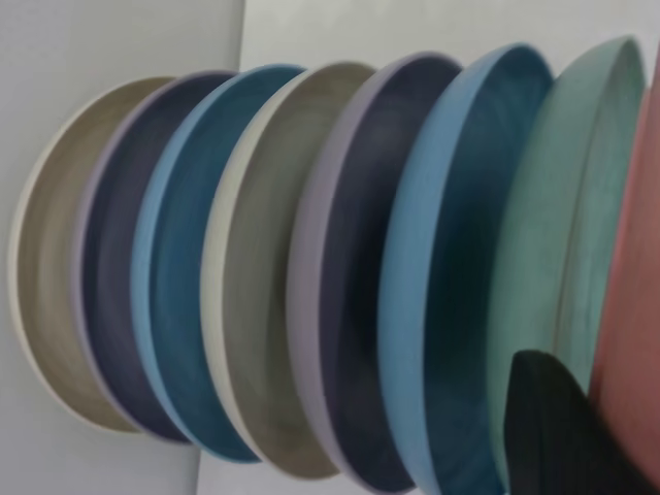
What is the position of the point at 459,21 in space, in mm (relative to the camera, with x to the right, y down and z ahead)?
(57, -109, 296)

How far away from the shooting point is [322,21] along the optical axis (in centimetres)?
34.4

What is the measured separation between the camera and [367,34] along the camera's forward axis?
32.6cm

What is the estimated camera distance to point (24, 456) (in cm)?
36.8

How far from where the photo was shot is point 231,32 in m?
0.394

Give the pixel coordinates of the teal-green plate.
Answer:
(578, 206)

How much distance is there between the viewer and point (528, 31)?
0.279 meters

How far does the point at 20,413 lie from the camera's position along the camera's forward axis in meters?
0.363

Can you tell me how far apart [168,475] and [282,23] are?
0.958 ft

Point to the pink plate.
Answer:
(635, 308)

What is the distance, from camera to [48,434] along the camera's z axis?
375 millimetres

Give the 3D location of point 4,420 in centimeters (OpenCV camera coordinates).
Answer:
(-18.7, 9.3, 35.8)

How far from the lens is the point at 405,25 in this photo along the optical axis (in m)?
0.314

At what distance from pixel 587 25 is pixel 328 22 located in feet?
0.447
